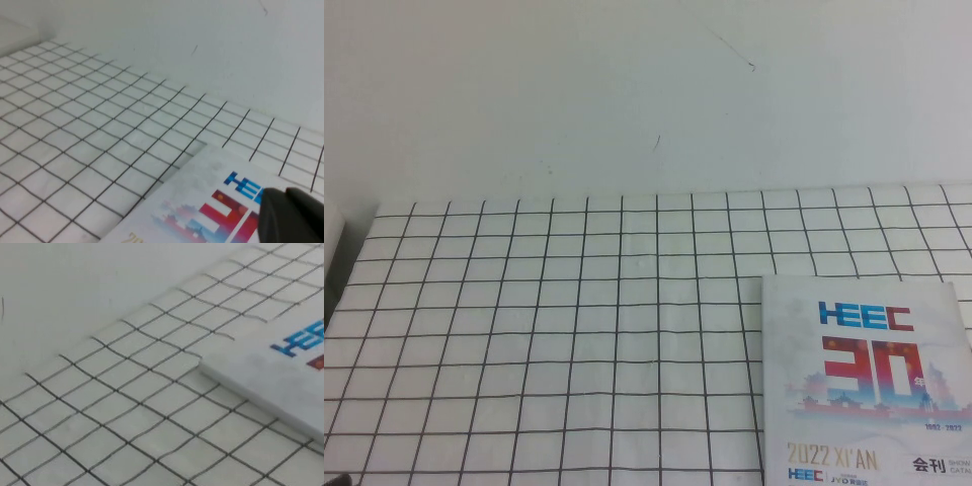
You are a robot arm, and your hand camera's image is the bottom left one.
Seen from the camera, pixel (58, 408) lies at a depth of 62.5 centimetres.
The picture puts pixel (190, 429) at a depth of 56.6 centimetres.
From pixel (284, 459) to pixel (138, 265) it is 33.7 centimetres.
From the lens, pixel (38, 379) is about 67.3 centimetres away.
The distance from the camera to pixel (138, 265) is 75.3 centimetres.
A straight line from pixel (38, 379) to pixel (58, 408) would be 6.4 centimetres long.
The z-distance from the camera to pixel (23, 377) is 68.0 centimetres.
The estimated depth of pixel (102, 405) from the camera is 61.6 centimetres.
